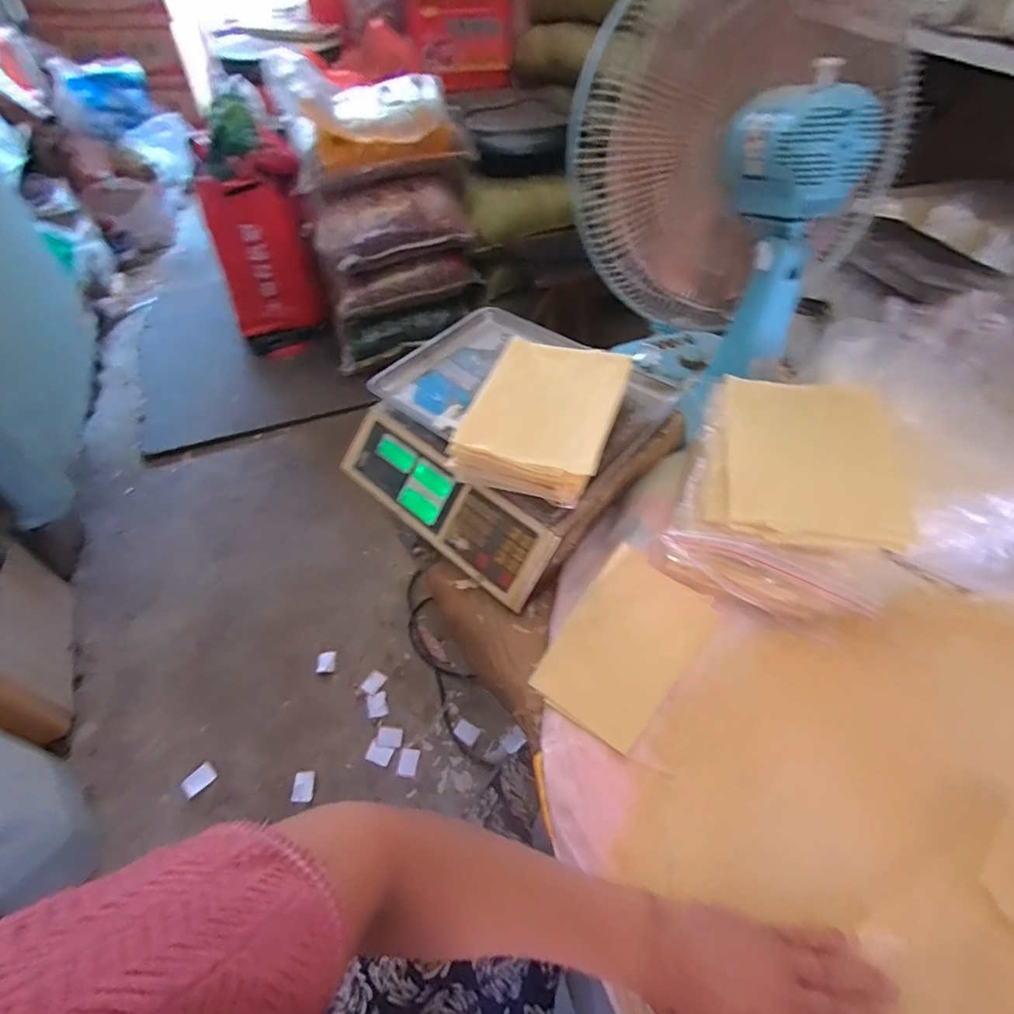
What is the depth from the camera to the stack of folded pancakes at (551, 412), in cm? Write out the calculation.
Edge pixels: (559, 346), (512, 492)
Physical size parallel to the image plane ≈ 16.9 cm
Apparent size = √((559 − 512)² + (492 − 346)²) = 153 px
Focal length ≈ 530 px
Depth = focal length × physical size ÷ apparent size = 530 × 16.9 ÷ 153 = 58.5 cm
